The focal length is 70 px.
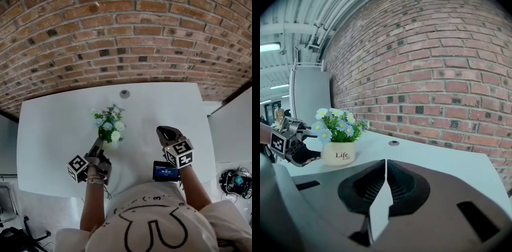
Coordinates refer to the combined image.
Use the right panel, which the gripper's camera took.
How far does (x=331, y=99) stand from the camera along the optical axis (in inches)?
40.63

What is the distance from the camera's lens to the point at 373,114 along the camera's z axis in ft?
1.812

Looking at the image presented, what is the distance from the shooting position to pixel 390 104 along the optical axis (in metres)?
0.450

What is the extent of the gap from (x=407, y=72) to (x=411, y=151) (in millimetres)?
400

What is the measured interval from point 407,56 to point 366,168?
0.501 m

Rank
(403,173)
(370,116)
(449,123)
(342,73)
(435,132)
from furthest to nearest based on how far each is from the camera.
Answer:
(342,73)
(370,116)
(435,132)
(449,123)
(403,173)

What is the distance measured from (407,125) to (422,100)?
0.159 meters

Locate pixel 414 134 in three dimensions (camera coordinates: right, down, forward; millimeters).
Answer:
(161, 50, 406)

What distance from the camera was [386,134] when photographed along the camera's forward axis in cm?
52.9

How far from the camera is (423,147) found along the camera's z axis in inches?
12.77

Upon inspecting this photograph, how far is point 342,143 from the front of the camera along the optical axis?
20.9cm

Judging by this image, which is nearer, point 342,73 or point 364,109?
point 364,109

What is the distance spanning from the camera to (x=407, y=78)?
0.345 meters

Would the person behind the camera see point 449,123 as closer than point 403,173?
No

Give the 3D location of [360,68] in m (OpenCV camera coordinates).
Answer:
(-0.215, -0.480, 0.515)

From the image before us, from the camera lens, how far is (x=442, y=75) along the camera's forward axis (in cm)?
24.7

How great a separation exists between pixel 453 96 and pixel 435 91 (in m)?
0.087

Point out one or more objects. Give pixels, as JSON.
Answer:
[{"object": "brick wall", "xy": [451, 74]}]
